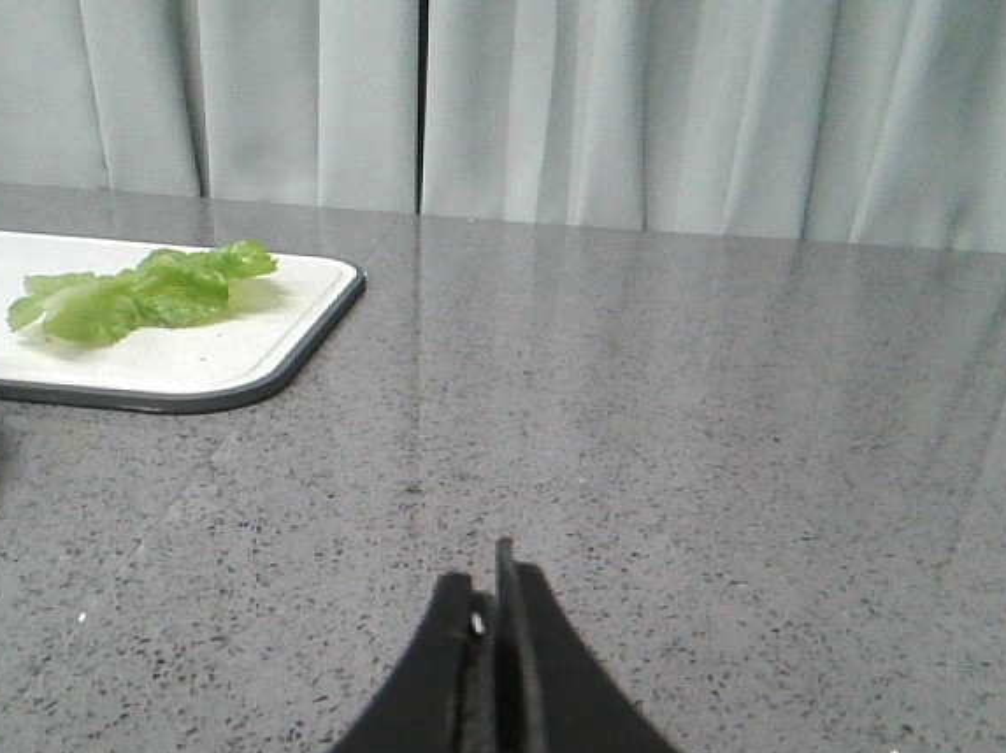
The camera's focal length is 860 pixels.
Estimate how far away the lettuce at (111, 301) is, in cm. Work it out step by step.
Actual size ≈ 13.9 cm
Opposite edges: (9, 323), (276, 267)
Size in pixels = sqrt((276 - 9)^2 + (323 - 267)^2) = 273 px
Depth = focal length * actual size / size in pixels = 860 * 13.9 / 273 = 43.8 cm
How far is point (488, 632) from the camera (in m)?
0.095
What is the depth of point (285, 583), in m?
0.273
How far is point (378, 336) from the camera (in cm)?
48.2
